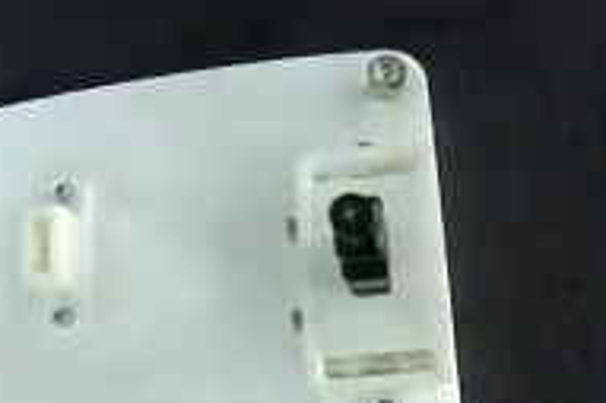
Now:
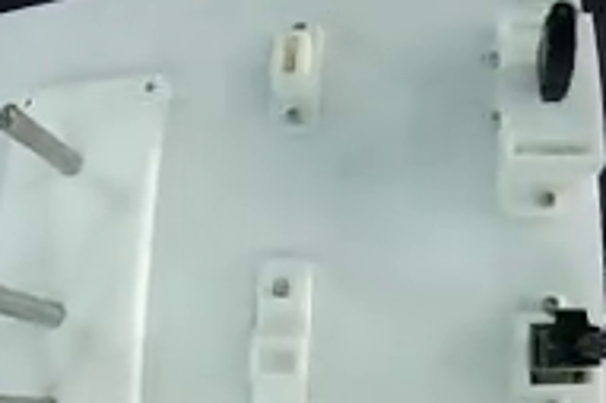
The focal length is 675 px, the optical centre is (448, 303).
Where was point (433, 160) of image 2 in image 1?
[234, 361]
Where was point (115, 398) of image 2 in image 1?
out of view
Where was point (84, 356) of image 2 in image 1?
out of view
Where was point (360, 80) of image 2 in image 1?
[139, 254]
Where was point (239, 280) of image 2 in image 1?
out of view
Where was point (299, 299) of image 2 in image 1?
out of view
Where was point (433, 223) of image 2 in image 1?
out of view
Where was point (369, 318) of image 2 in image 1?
out of view
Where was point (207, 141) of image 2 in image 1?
out of view
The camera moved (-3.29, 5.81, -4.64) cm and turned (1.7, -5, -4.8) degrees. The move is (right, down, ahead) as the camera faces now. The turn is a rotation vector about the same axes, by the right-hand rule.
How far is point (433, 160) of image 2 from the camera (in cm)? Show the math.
In image 1: (234, 361)
Lens distortion: too large to triangulate
Estimated depth ≈ 20.2 cm
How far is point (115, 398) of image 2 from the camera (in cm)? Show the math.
In image 1: out of view, so can't triangulate
Estimated depth ≈ 18.3 cm
